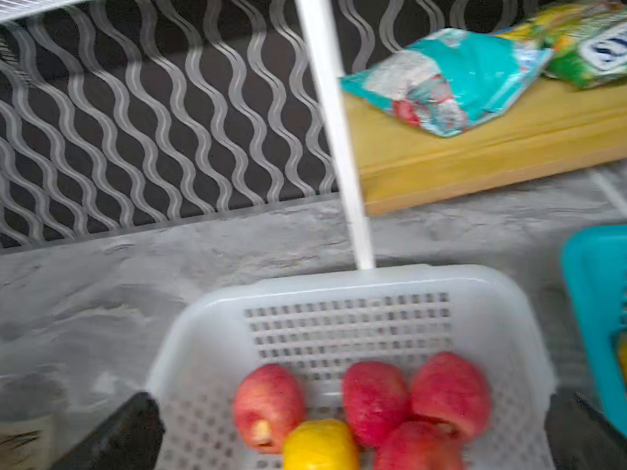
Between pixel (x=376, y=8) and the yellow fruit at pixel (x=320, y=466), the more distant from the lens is pixel (x=376, y=8).
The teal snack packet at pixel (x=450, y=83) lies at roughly 29 centimetres from the camera.
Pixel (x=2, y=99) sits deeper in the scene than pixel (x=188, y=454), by 24 centimetres.
